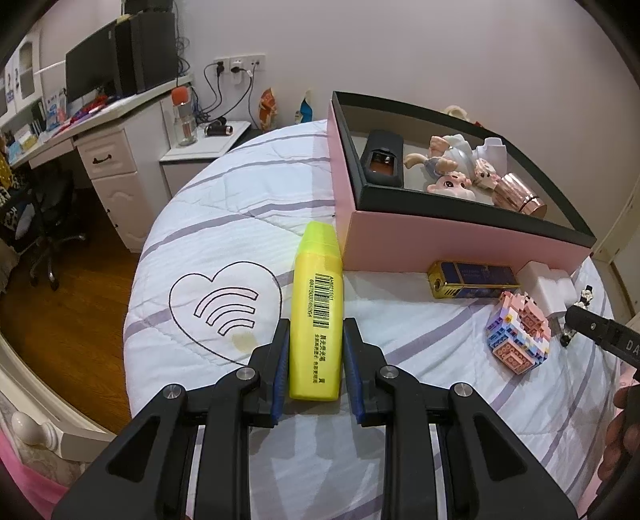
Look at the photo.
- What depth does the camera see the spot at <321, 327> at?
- around 4.3 inches
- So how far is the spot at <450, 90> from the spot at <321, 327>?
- around 50.8 inches
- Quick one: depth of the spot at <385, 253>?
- around 5.5 inches
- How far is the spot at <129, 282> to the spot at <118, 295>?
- around 3.4 inches
